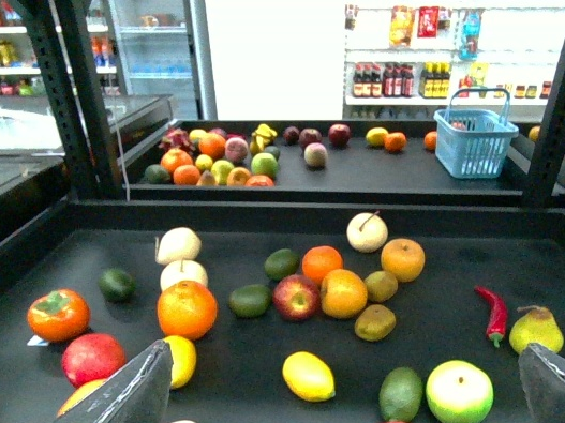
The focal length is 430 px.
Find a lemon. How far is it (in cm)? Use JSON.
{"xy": [309, 377], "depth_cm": 59.7}
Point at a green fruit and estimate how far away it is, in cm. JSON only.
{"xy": [401, 390], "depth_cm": 56.9}
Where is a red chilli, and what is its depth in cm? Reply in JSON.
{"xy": [496, 326], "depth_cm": 71.4}
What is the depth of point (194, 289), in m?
0.695
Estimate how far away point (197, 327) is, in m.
0.683
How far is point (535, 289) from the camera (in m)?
0.838
